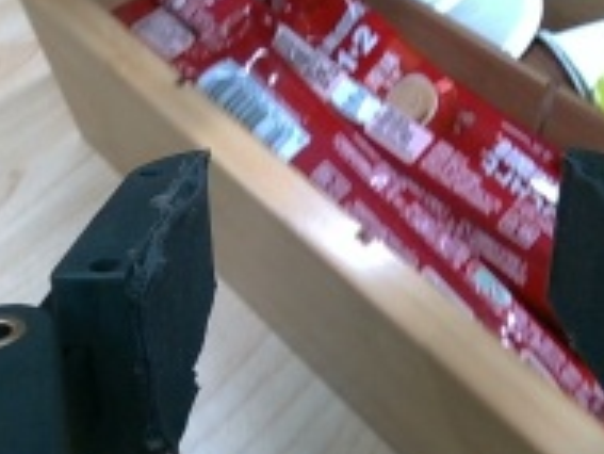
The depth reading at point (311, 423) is 0.20 m.
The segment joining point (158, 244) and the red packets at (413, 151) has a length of 0.11 m.
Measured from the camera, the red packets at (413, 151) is 0.18 m away.
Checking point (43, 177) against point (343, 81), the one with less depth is point (343, 81).
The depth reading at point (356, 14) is 0.20 m.
